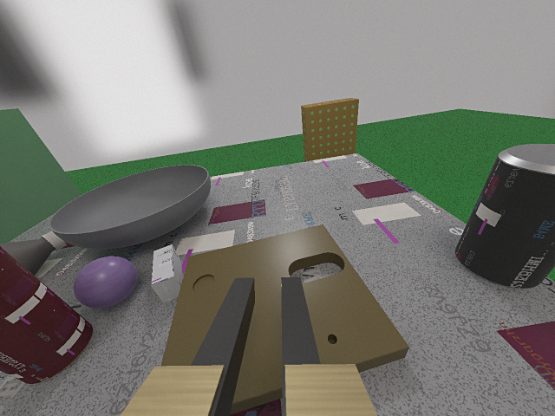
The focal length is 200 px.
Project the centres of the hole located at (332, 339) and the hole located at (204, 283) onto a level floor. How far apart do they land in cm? 14.4
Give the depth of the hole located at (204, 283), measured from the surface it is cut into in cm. 0.3
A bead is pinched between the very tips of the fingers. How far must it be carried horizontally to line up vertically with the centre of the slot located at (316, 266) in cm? 7.9
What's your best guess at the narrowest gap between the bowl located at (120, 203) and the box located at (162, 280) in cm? 3.4
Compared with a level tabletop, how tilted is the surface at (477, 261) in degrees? 90
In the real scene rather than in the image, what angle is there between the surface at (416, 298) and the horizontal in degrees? 0
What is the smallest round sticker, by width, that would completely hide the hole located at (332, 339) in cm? 0.7
